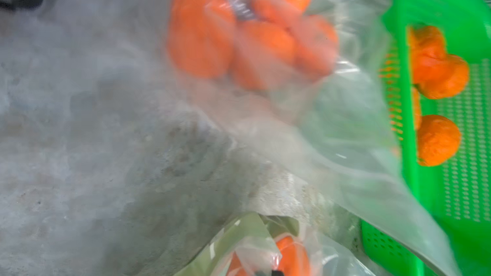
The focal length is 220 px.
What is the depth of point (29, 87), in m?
0.165
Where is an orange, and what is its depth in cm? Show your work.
Position in the image: (201, 29)
Endpoints: (168, 25), (233, 35)
Apparent span = √((233 − 168)² + (35 − 25)²) = 66 px
Actual span ≈ 5.0 cm
Distance from the camera = focal length × actual span / apparent span = 220 × 5.0 / 66 = 16.7 cm
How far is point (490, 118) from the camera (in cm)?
35.0
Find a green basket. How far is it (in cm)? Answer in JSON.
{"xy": [465, 191], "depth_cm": 37.4}
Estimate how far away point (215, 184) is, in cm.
22.4
